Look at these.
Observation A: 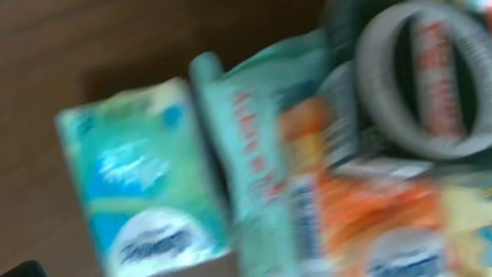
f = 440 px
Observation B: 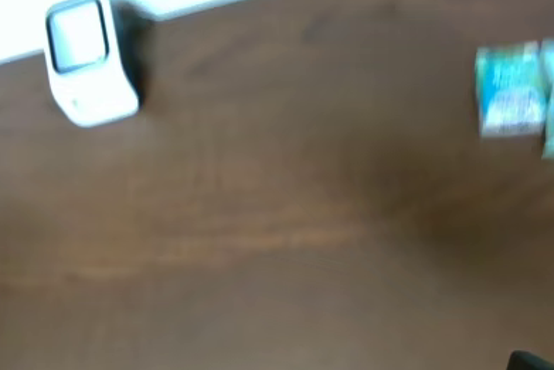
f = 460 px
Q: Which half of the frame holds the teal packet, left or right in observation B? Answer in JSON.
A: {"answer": "right"}
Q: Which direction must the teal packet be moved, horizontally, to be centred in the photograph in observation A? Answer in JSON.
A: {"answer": "right"}
